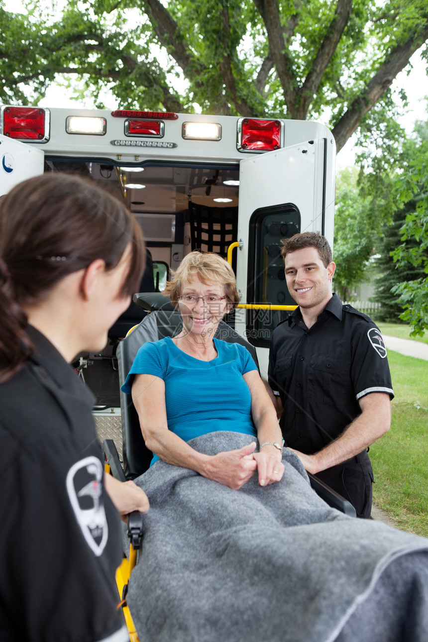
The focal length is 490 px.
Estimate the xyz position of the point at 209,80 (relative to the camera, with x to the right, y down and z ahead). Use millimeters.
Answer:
(-70, -3984, 8109)

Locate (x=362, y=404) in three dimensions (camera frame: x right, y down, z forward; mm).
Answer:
(710, 398, 2336)

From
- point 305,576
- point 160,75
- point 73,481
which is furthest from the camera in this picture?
point 160,75

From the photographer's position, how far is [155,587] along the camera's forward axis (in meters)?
1.28

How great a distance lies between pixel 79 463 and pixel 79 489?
0.14ft

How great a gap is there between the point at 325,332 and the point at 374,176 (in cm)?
914

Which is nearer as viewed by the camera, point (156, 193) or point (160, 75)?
point (156, 193)

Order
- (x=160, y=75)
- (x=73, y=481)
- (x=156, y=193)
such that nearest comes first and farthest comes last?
1. (x=73, y=481)
2. (x=156, y=193)
3. (x=160, y=75)

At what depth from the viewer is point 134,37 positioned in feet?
31.0

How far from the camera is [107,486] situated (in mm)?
1357

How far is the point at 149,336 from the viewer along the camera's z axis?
2.64 m

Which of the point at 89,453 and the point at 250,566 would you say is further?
the point at 250,566

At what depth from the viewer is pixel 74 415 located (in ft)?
2.73

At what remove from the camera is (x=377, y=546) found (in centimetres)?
104

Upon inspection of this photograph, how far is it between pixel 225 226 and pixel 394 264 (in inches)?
678

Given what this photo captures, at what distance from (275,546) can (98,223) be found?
0.83 metres

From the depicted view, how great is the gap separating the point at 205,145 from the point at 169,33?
246 inches

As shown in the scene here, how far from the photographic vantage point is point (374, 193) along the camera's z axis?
10828 millimetres

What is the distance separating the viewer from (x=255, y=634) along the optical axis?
1045 mm

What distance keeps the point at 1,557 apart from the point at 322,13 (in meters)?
9.28

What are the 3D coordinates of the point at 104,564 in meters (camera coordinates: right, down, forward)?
(-0.18, 0.41, 0.83)

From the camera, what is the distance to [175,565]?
1354mm

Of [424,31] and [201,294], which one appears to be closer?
[201,294]
